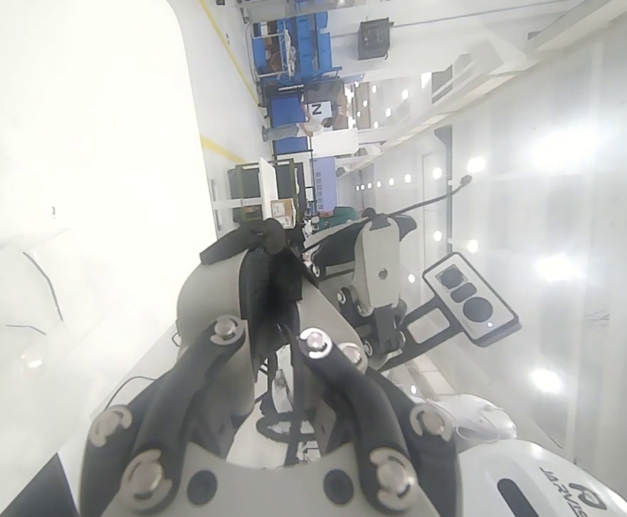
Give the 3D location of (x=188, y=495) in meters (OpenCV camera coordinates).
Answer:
(-0.024, 0.045, 0.057)

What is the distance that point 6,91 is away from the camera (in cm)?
24.6

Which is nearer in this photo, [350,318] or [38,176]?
[350,318]

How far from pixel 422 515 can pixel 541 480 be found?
53.0 centimetres

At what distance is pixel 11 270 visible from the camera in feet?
0.771

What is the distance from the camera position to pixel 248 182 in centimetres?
344.7

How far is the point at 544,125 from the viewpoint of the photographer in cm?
439.4

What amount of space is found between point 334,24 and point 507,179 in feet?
11.772

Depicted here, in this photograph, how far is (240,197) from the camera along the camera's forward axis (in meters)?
3.448

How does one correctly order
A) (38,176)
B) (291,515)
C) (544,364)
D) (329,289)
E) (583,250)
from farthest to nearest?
(544,364)
(583,250)
(38,176)
(329,289)
(291,515)

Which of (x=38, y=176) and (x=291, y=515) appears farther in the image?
(x=38, y=176)

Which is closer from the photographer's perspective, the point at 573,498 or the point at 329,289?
the point at 329,289

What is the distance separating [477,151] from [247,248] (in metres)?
6.138

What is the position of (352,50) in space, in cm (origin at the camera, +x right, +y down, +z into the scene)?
(59.0, -338.4, 529.5)

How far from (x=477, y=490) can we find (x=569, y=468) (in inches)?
5.05

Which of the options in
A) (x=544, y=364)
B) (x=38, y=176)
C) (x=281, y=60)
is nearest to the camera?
(x=38, y=176)

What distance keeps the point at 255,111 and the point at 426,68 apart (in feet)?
9.192

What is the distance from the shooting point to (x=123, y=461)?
0.211ft

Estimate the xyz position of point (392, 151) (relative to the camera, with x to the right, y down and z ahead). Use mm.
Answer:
(1620, -2281, 7015)

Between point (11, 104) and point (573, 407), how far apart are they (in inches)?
221.21

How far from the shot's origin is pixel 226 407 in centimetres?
8.8

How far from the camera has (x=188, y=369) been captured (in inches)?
3.21

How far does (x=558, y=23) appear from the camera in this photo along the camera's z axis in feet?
13.383
